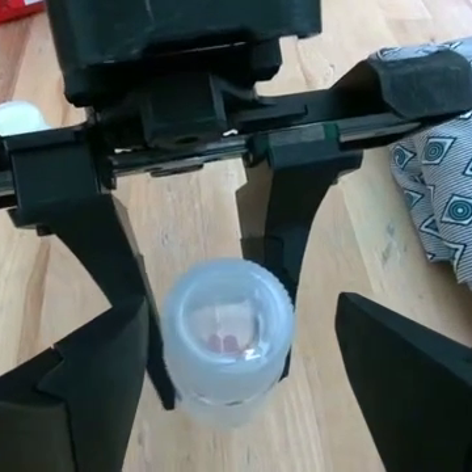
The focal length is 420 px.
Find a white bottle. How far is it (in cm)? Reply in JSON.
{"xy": [228, 308], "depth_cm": 10.3}
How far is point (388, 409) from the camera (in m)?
0.081
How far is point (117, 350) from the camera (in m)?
0.078
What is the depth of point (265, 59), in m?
0.112
